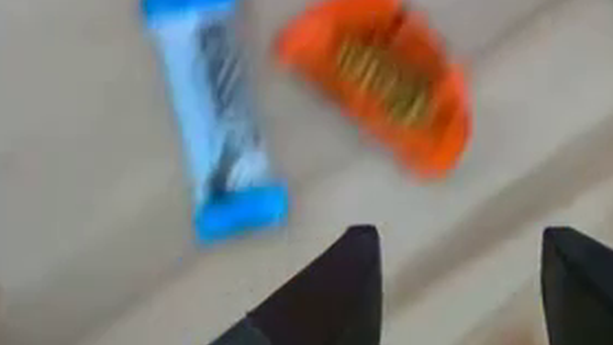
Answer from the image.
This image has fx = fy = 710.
(1) Would the claim 'the orange candy at (376, 80) sits to the left of the blue-and-white bar at (214, 106) from the camera's view' be accurate?
Solution: no
(2) To slide the blue-and-white bar at (214, 106) toward the orange candy at (376, 80), which way should I push it, left or right, from the camera's view?
Solution: right
